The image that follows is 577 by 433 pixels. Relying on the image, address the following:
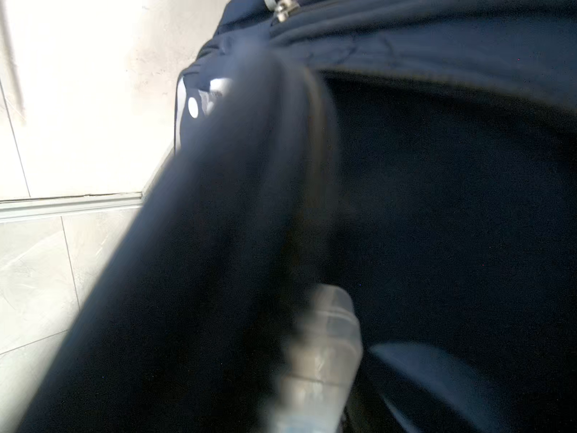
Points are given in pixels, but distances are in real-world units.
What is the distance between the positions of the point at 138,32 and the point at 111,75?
0.268ft

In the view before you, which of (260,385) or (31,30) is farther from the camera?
(31,30)

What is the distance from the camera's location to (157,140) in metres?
0.498

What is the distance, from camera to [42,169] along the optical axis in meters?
0.467

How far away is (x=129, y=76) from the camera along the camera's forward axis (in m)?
0.339

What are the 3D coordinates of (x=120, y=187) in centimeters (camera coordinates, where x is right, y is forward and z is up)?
(-46.0, 64.4, 7.5)

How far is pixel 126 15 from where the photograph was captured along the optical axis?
26.4 cm

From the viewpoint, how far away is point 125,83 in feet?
1.137

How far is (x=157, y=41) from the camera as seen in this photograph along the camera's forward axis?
0.303 m

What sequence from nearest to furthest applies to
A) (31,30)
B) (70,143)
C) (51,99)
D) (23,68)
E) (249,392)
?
1. (249,392)
2. (31,30)
3. (23,68)
4. (51,99)
5. (70,143)

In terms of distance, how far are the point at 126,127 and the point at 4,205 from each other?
0.376 meters

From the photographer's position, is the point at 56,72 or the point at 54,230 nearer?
the point at 56,72

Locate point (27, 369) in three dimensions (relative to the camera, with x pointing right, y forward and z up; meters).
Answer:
(-0.563, 0.497, -0.308)

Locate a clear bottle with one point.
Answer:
(316, 356)

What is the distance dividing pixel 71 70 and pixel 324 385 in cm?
43.1

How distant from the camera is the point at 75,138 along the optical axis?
1.360ft

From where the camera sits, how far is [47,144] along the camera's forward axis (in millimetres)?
406

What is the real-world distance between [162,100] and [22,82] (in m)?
0.166
